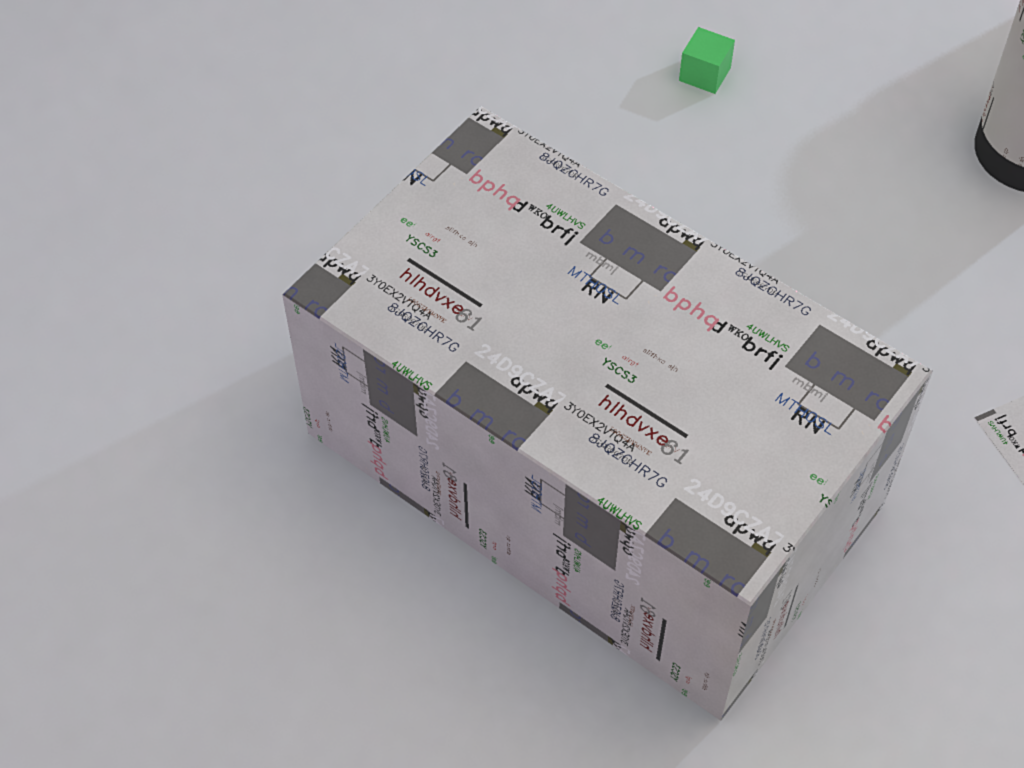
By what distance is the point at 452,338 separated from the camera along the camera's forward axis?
586 mm

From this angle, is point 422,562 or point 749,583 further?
point 422,562

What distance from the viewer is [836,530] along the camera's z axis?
593 millimetres

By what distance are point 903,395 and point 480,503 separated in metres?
0.151

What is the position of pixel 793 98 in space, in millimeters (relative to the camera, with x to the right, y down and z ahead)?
(125, -127, 771)

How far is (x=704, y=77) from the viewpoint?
767 millimetres

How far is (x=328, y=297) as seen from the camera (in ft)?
1.955

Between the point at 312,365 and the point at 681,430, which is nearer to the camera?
the point at 681,430

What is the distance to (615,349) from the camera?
22.99 inches

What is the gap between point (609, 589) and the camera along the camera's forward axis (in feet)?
1.942

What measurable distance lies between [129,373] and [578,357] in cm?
20.6

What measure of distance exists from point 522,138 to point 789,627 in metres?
0.203

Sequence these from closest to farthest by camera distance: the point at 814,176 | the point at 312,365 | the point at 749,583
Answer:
the point at 749,583 → the point at 312,365 → the point at 814,176

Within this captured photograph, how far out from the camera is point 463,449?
1.934ft

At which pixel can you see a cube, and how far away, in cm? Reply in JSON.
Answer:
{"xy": [706, 60], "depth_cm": 75.9}

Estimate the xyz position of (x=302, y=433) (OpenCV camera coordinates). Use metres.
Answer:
(-0.082, 0.019, 0.675)

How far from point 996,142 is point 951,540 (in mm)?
185

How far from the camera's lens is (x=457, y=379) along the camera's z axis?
0.577m
